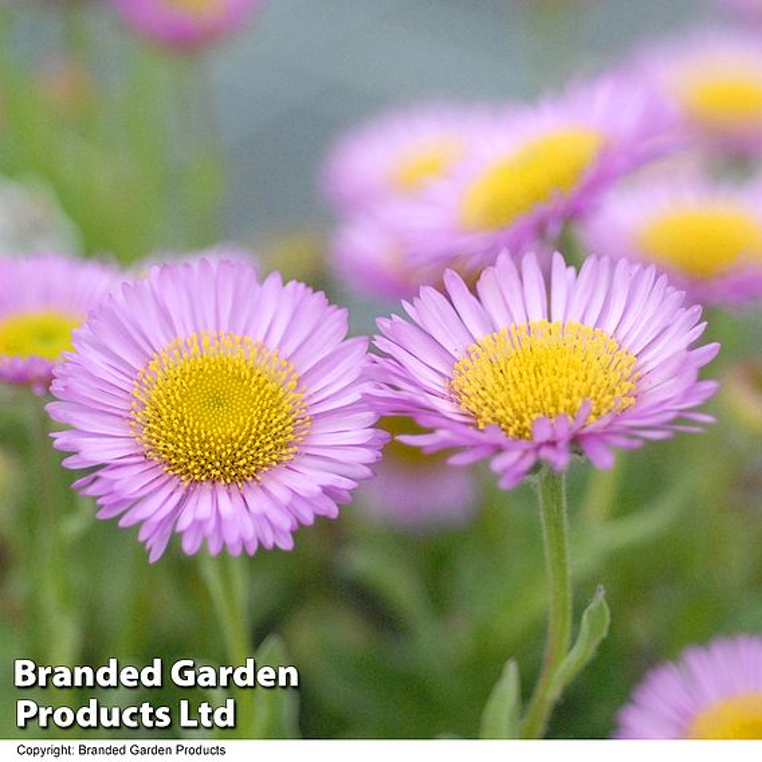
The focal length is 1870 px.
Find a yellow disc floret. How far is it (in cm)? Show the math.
Pixel: (542, 376)
Opposite edges: (451, 385), (633, 366)
Span in pixels = √((633 − 451)² + (385 − 366)²) = 183 px
Actual span ≈ 1.9 cm
Distance = focal length × actual span ÷ span in pixels = 1870 × 1.9 ÷ 183 = 19.4 cm
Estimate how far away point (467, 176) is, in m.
0.29
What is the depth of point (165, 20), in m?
0.36
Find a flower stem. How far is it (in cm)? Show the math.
Pixel: (557, 597)
Opposite edges: (538, 737), (560, 474)
Span in pixels = √((560 − 538)² + (737 − 474)²) = 264 px
Actual span ≈ 2.8 cm
Distance = focal length × actual span ÷ span in pixels = 1870 × 2.8 ÷ 264 = 19.8 cm
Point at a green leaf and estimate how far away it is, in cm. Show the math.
Pixel: (584, 643)
Opposite edges: (556, 698), (605, 592)
Span in pixels = √((605 − 556)² + (698 − 592)²) = 117 px
Actual span ≈ 1.2 cm
Distance = focal length × actual span ÷ span in pixels = 1870 × 1.2 ÷ 117 = 19.2 cm
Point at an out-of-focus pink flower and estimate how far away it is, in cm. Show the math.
Pixel: (537, 172)
Opposite edges: (411, 250), (658, 102)
Span in pixels = √((658 − 411)² + (250 − 102)²) = 288 px
Actual span ≈ 4.1 cm
Distance = focal length × actual span ÷ span in pixels = 1870 × 4.1 ÷ 288 = 26.6 cm
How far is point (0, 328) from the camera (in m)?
0.23
